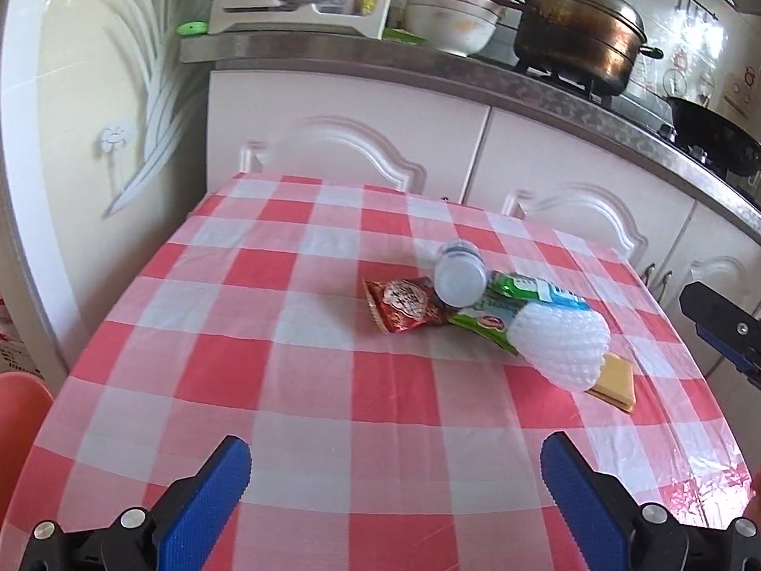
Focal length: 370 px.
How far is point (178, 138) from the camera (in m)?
0.470
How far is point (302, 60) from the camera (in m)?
0.371
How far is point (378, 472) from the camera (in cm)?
19.1
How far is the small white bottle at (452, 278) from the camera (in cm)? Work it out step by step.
True span ≈ 4.1 cm
Edges: (433, 287), (484, 263)
Span in pixels = sqrt((484 - 433)^2 + (287 - 263)^2) = 56 px
Depth = focal length * true span / span in pixels = 370 * 4.1 / 56 = 27.1 cm
